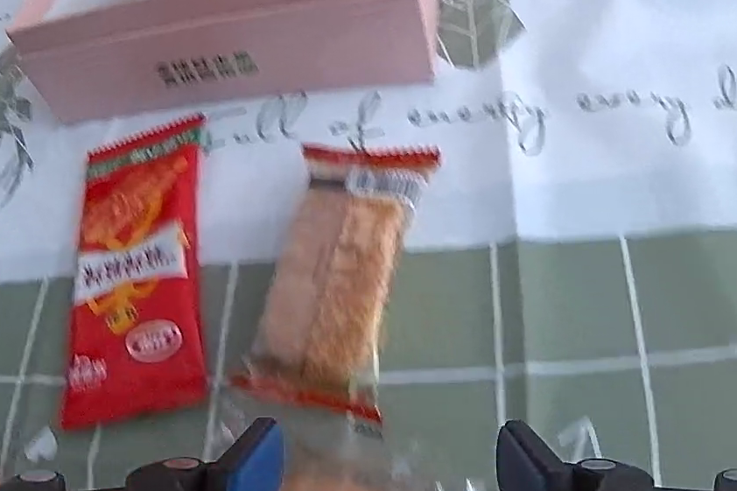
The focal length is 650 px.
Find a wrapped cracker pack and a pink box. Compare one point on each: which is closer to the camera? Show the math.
Wrapped cracker pack: pixel (336, 277), depth ~ 21.7 cm
Pink box: pixel (240, 41), depth ~ 25.9 cm
Depths: 21.7 < 25.9
Closer: wrapped cracker pack
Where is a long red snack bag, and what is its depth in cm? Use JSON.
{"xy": [139, 277], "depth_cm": 24.2}
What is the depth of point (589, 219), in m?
0.229
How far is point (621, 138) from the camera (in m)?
0.243
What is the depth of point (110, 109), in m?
0.301
